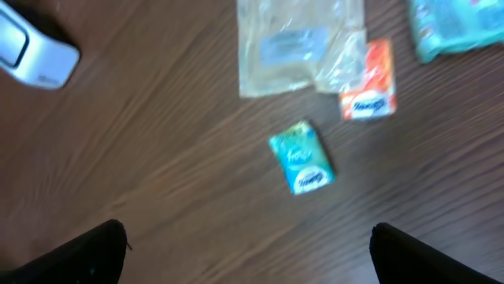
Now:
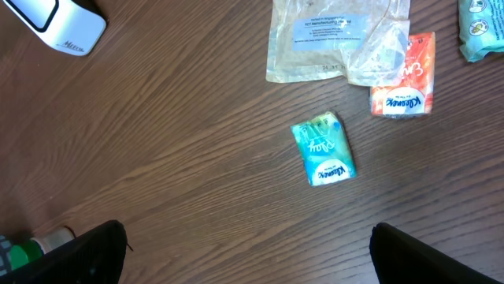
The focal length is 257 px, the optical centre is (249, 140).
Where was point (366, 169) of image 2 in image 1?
[344, 172]
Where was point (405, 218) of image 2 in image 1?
[387, 217]
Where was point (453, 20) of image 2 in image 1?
[404, 26]
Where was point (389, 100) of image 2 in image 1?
[356, 105]
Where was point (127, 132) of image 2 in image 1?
[110, 160]
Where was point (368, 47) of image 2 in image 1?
[331, 57]
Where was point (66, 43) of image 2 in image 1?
[40, 78]
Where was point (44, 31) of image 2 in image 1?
[16, 67]
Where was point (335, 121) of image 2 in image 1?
[308, 129]
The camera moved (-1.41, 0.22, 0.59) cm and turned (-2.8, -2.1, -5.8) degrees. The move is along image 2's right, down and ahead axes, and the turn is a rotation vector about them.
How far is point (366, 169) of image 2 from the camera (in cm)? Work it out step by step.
Match in image 1: (344, 172)
Lens distortion: small
Without the rotation = (344, 172) rotated by (2.8, 2.1, 5.8) degrees = (351, 170)
Disparity in x = 351 - 366 = -15 px
Pixels from centre = 351 - 249 = 102 px
Depth = (focal length * move right - pixels from centre * move ahead) / disparity = (257 * (-1.41) - 102 * 0.59) / (-15) = (-362.37 - 60.18) / (-15) = -422.55 / (-15) = 28.2 cm
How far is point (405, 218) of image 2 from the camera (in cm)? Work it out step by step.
Match in image 1: (387, 217)
Lens distortion: small
Without the rotation = (387, 217) rotated by (2.8, 2.1, 5.8) degrees = (389, 219)
Disparity in x = 389 - 405 = -16 px
Pixels from centre = 389 - 249 = 140 px
Depth = (focal length * move right - pixels from centre * move ahead) / disparity = (257 * (-1.41) - 140 * 0.59) / (-16) = (-362.37 - 82.6) / (-16) = -444.97 / (-16) = 27.8 cm
